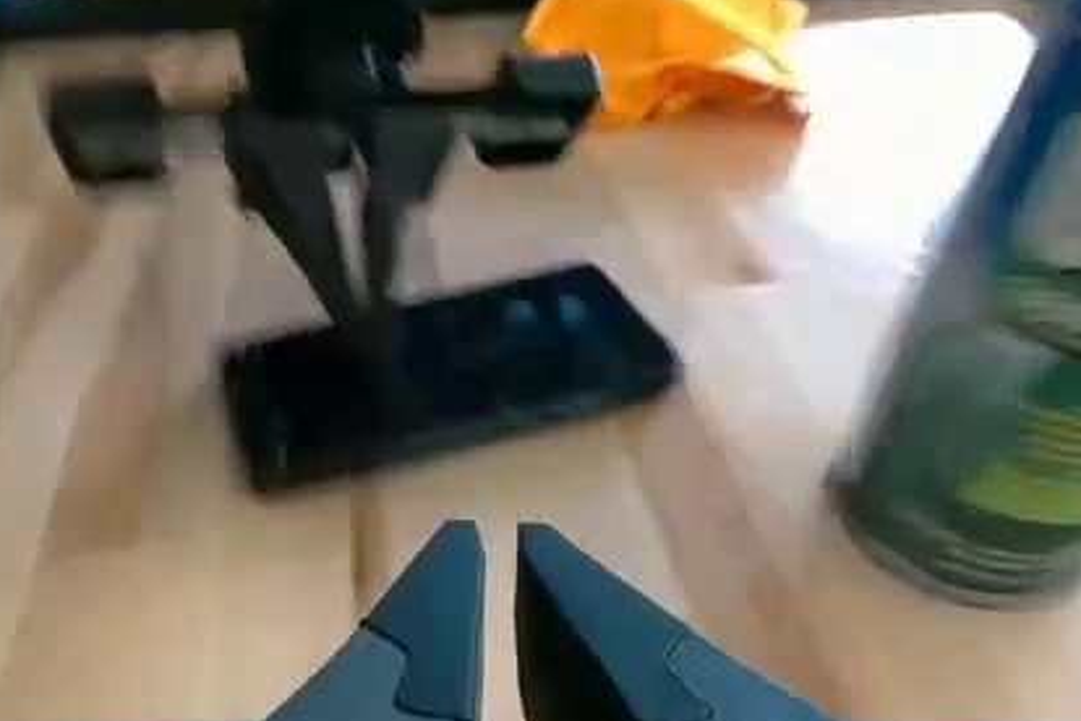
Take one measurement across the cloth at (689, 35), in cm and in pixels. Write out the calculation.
Actual size ≈ 16.1 cm
Edge pixels: (526, 45), (794, 29)
Size in the image = √((794 - 526)² + (45 - 29)²) = 268 px
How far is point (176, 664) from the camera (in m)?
0.22
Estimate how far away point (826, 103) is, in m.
0.47
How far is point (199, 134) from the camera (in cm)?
29.0
